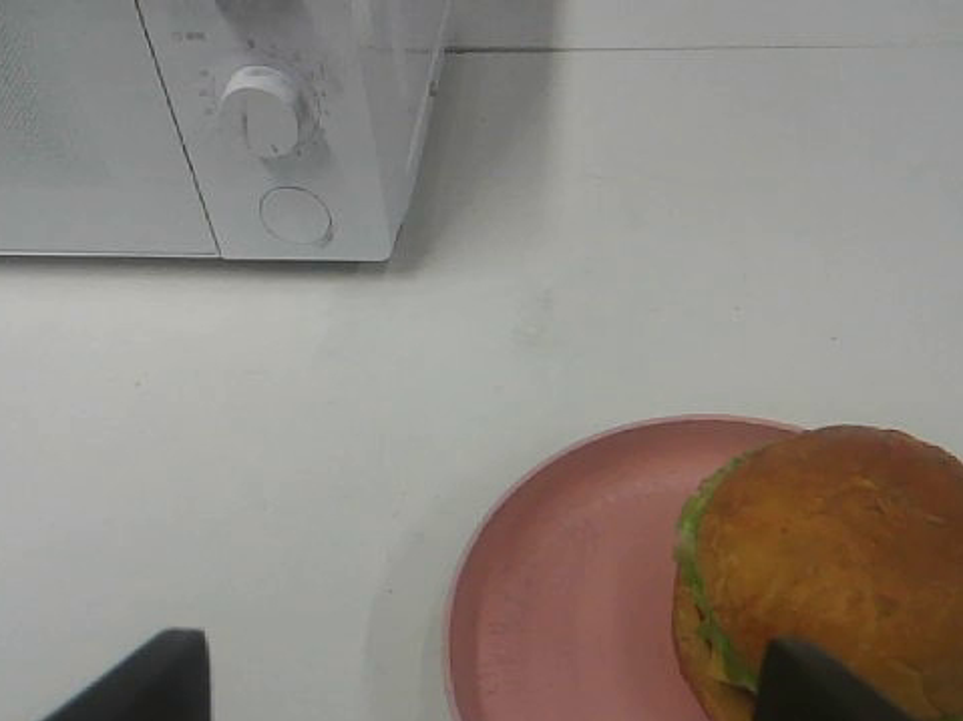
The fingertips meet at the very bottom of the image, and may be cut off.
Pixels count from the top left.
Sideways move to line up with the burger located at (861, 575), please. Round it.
0.10m to the right
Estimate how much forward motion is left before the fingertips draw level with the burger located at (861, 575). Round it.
Approx. 0.14m
